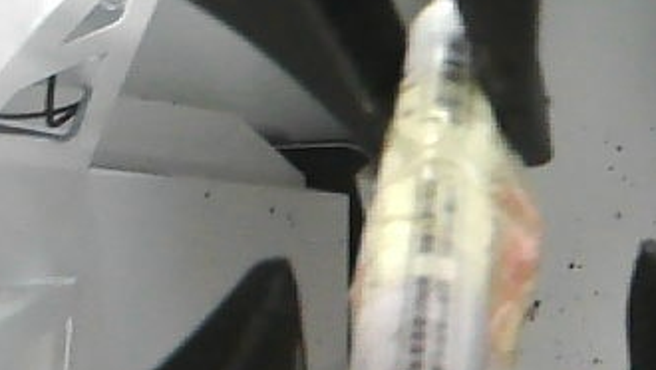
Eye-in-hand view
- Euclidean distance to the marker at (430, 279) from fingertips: 1.5 centimetres
